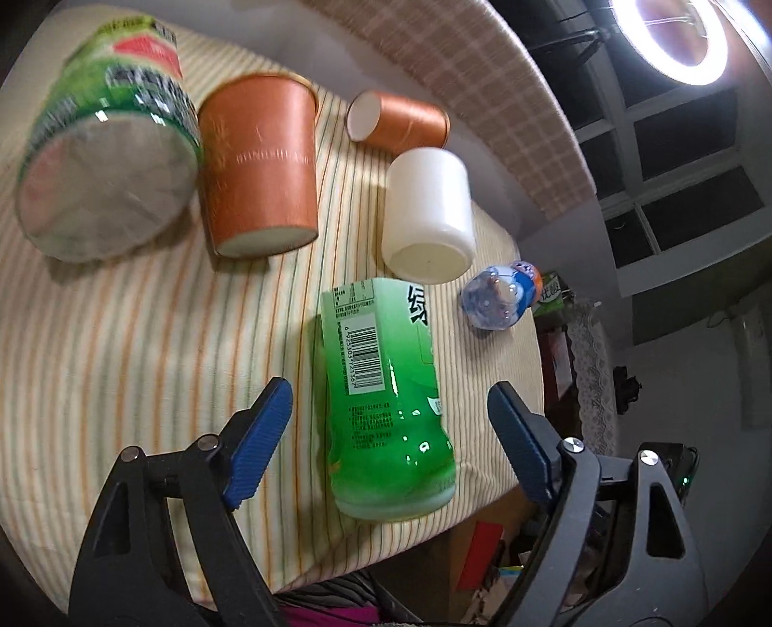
* **closest to lens, the white cup at (427, 244) or the large orange cup at (258, 177):** large orange cup
* **the white cup at (427, 244) span across (centimetres):** 6.5
* **front-most of the orange paper cup at (398, 125), the striped cloth at (145, 347):** striped cloth
